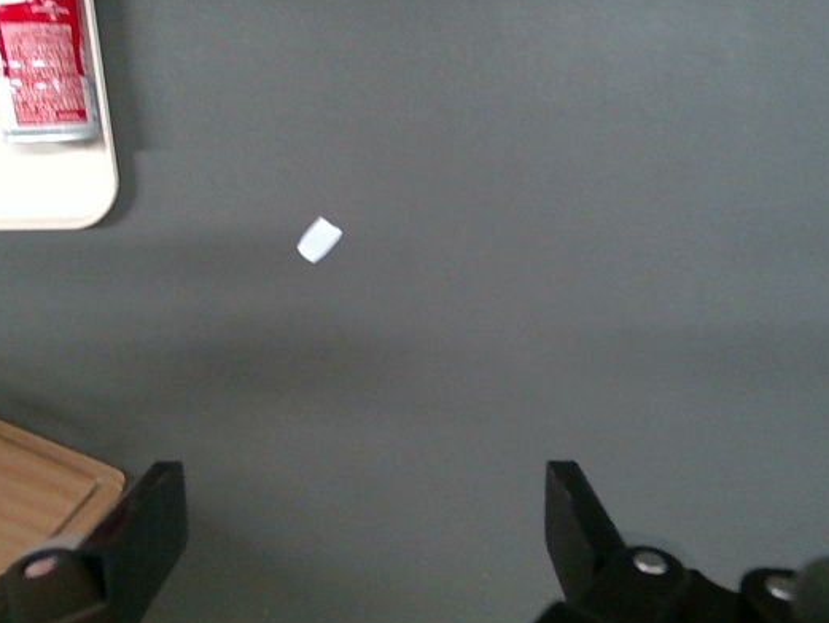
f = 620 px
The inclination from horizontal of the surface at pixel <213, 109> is 0°.
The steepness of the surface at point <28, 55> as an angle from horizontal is 18°.
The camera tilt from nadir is 20°.
